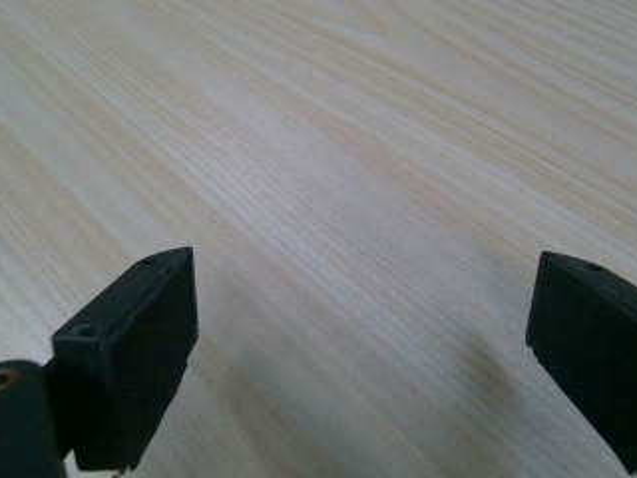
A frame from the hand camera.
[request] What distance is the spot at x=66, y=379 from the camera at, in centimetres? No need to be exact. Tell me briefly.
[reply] The range from the camera to the spot at x=66, y=379 is 6 centimetres.
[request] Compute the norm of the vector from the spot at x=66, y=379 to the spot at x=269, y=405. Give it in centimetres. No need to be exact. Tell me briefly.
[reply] Going straight from the spot at x=66, y=379 to the spot at x=269, y=405 covers 6 centimetres.
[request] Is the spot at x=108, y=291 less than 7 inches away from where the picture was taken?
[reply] yes
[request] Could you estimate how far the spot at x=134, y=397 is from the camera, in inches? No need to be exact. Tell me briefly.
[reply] The camera sees the spot at x=134, y=397 at a depth of 3 inches.
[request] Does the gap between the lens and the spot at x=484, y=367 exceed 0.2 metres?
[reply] no
